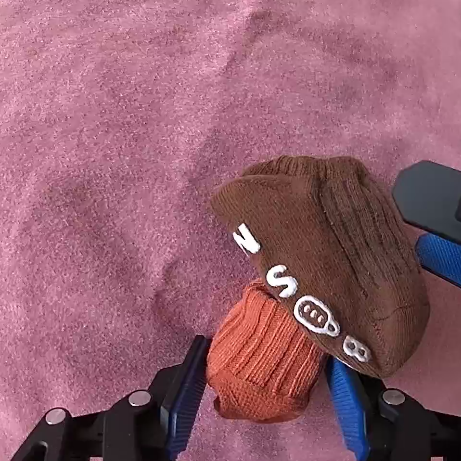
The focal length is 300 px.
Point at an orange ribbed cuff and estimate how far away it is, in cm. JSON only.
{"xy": [265, 371], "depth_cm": 9.2}
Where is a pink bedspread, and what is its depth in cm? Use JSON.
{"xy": [73, 164], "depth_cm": 8.3}
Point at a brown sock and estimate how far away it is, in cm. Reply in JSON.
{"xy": [328, 255], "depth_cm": 8.7}
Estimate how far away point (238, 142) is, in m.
0.105
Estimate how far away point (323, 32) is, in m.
0.109
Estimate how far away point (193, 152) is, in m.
0.099
